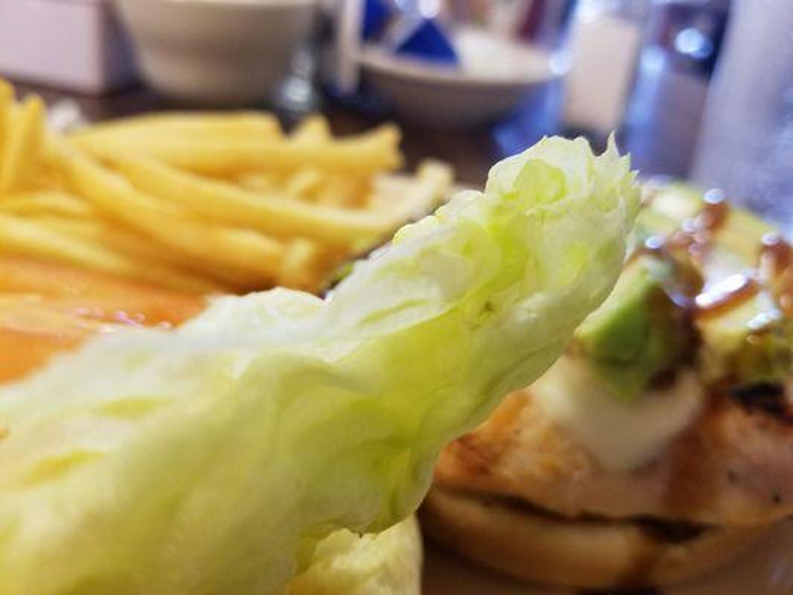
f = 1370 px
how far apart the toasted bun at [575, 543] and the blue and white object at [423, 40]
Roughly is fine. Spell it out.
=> Forty-one centimetres.
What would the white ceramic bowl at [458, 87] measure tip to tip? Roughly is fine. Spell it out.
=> Nine centimetres.
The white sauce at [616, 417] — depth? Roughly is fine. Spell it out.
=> Thirty-five centimetres.
